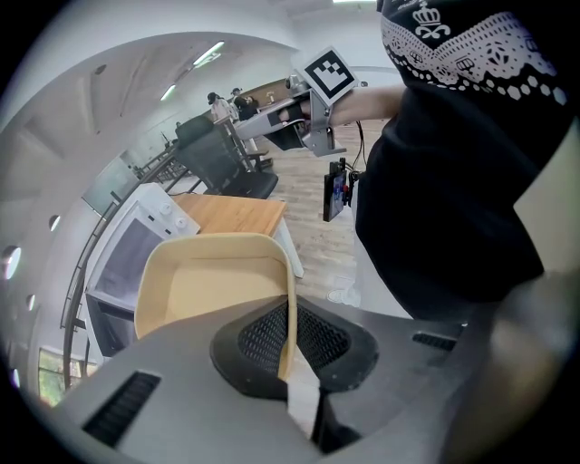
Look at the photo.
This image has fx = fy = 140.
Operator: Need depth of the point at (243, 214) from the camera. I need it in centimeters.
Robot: 48.8
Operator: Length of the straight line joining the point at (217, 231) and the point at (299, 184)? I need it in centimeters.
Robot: 140.5
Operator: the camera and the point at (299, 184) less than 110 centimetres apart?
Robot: No
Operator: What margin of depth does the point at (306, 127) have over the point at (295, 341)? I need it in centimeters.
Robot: 11.6
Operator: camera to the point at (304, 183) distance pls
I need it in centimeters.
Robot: 167.8
